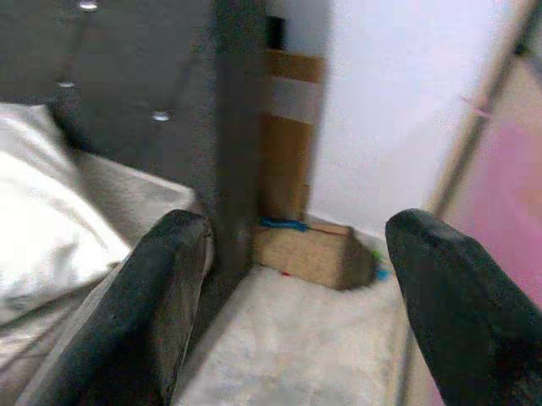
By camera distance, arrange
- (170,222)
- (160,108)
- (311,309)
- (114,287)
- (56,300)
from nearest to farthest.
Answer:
(114,287) < (170,222) < (56,300) < (160,108) < (311,309)

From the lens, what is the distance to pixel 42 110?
710 mm

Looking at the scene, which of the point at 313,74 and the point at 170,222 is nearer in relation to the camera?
the point at 170,222

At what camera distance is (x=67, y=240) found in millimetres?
450

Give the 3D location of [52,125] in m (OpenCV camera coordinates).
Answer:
(-0.421, -0.146, 0.660)

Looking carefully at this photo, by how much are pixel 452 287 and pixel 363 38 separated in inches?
34.99

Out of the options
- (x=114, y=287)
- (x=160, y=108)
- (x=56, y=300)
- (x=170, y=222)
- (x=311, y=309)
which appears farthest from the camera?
(x=311, y=309)

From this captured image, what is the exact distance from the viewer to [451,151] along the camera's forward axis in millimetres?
886

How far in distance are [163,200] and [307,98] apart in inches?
18.73

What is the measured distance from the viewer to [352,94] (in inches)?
35.44

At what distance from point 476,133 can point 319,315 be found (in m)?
0.638

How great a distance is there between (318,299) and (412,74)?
2.222 feet

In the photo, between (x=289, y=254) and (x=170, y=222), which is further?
(x=289, y=254)

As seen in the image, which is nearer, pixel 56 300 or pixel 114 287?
pixel 114 287

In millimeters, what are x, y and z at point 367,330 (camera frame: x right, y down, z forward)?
(271, 365, 971)

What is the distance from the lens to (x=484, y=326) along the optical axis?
0.060 metres

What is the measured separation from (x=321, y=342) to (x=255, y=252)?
0.332m

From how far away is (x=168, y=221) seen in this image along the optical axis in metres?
0.085

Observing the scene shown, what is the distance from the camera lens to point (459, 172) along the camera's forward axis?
2.914 ft

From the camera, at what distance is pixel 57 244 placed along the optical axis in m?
0.444

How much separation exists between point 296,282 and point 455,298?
41.56 inches

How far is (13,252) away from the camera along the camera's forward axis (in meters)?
0.425

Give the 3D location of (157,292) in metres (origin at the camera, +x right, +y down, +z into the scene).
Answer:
(-0.020, 0.016, 0.062)
